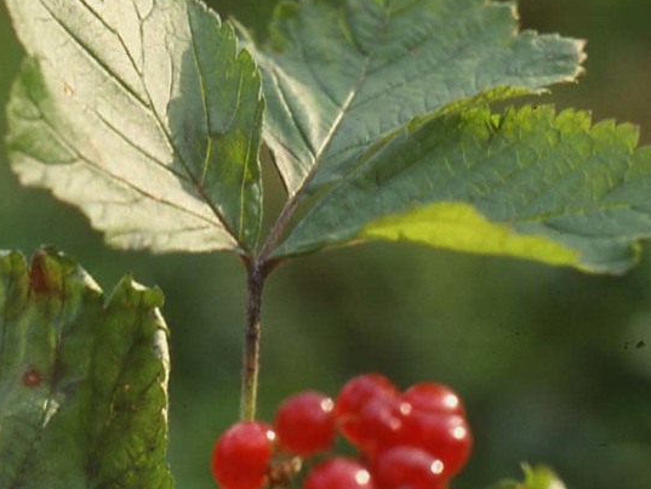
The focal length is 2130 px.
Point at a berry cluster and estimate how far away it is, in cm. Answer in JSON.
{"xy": [380, 437], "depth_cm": 24.8}
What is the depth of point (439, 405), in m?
0.251
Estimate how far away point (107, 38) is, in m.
0.260
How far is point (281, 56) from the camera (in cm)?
30.7
